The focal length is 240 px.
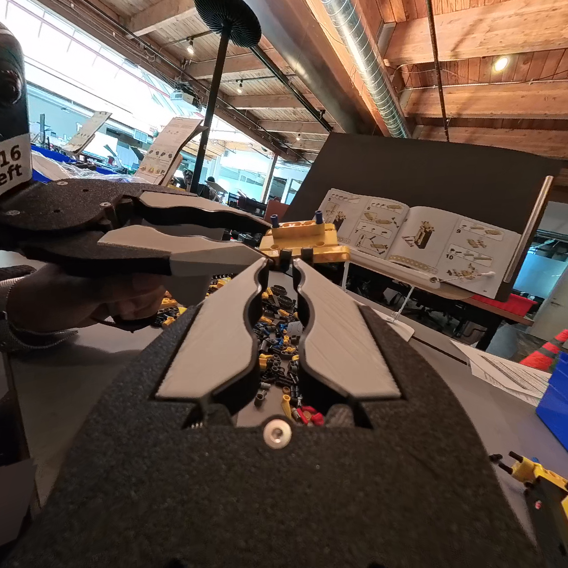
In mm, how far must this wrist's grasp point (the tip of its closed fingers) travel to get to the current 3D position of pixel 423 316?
4311

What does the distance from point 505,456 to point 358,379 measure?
12.76 inches

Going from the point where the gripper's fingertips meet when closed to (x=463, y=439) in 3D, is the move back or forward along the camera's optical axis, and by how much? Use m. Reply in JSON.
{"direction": "back", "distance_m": 0.097}

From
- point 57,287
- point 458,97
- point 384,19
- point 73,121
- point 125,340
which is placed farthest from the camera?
point 73,121

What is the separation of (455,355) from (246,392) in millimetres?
593

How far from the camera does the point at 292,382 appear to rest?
25.3 centimetres

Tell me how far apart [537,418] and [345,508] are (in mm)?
512

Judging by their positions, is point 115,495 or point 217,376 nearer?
point 115,495

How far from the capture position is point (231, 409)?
0.07 metres

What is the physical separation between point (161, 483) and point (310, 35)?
3.72 metres

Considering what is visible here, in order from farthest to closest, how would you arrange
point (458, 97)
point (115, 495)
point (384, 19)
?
point (458, 97), point (384, 19), point (115, 495)

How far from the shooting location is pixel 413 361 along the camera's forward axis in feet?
0.24

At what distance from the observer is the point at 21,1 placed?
3.80 m

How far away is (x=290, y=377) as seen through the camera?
26.2 centimetres

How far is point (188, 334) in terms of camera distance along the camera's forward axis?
0.08m

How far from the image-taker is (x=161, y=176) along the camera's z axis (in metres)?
1.22

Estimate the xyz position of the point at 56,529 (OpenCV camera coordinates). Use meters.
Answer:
(-0.040, 0.044, 0.042)

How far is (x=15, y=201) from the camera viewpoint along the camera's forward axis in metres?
0.14

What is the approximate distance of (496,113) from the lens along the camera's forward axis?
3.33 m

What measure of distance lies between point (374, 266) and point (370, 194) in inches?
6.71

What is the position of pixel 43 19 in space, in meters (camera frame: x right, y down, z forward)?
(-4.031, -4.422, 3.987)

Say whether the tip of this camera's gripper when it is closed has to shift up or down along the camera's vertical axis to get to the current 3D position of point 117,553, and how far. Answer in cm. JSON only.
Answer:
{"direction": "down", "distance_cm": 5.7}

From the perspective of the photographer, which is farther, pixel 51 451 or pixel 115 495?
pixel 51 451

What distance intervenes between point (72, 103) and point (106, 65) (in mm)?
1004

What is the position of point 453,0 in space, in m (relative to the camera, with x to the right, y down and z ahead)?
(1.756, -2.943, 2.470)

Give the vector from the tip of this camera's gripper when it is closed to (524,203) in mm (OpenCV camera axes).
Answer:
(428, -129, 272)

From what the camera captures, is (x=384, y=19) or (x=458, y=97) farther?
(x=458, y=97)
